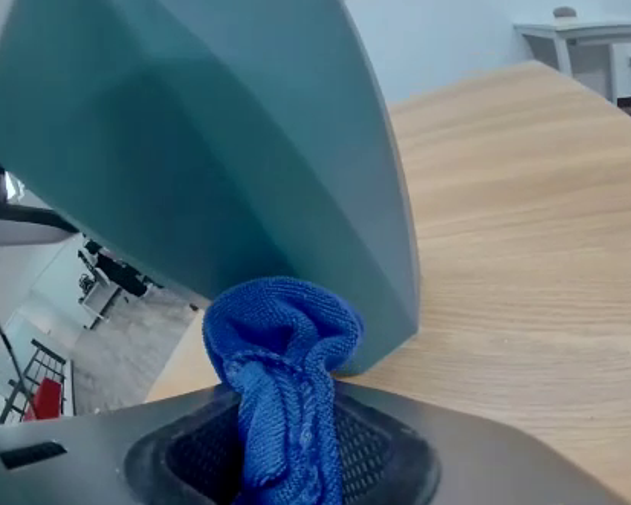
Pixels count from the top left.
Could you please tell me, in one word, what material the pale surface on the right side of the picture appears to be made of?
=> Wood
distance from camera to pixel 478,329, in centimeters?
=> ~18.4cm
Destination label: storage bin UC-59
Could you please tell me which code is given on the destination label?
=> The code on the destination label is UC-59.
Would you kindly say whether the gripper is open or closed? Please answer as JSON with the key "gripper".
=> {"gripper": "closed"}
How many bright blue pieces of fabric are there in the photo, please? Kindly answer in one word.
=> One
